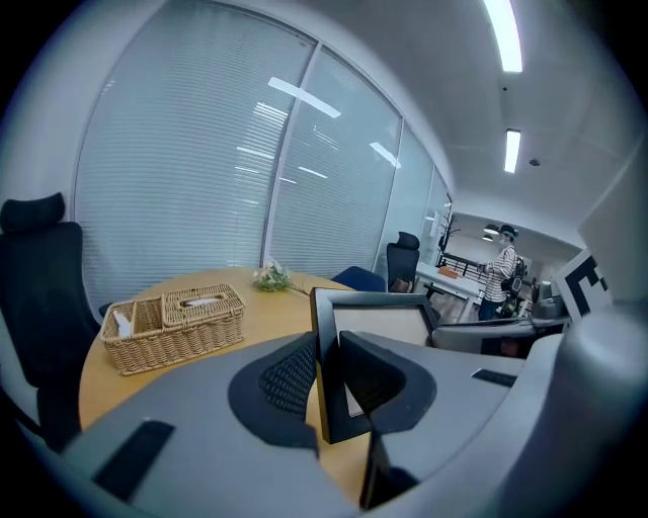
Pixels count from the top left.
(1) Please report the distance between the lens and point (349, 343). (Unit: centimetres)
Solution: 9.3cm
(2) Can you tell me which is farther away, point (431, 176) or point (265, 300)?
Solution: Point (431, 176)
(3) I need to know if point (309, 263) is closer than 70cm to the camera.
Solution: Nope
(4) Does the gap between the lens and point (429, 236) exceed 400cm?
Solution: Nope
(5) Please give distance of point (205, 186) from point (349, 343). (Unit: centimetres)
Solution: 79.6cm
